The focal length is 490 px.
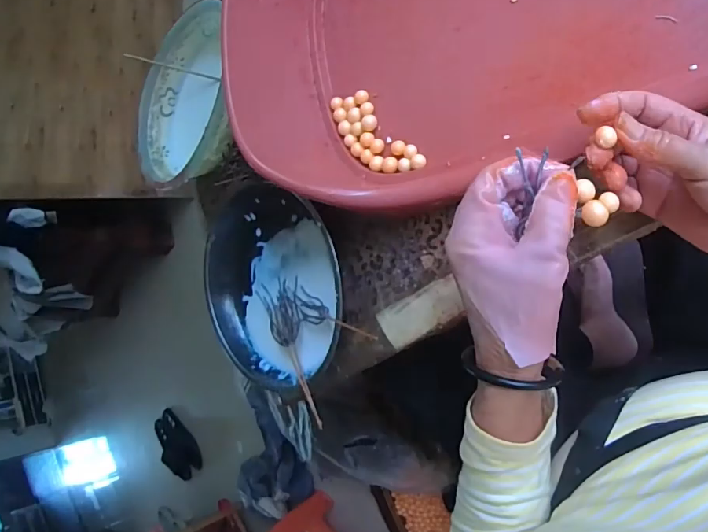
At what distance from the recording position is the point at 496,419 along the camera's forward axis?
269mm

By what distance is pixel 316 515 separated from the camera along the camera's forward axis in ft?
3.64

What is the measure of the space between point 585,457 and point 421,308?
0.18 meters

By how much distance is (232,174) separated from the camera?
1.728 ft

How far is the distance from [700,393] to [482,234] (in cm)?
20.6

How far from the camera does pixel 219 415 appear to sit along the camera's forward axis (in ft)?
4.89

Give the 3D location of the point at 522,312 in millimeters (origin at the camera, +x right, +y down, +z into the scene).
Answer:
(87, 24, 240)

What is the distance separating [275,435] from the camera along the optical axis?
1083 millimetres

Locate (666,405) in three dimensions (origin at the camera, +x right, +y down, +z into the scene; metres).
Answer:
(0.217, 0.103, 0.282)

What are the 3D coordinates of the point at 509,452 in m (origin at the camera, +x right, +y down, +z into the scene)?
(0.090, 0.115, 0.270)

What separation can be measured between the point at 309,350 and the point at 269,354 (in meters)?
0.07

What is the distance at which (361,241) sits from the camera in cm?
44.1

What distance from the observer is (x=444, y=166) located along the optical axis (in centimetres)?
36.6

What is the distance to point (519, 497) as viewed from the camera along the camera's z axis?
28.9 centimetres

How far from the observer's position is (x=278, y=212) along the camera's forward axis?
50.0 centimetres
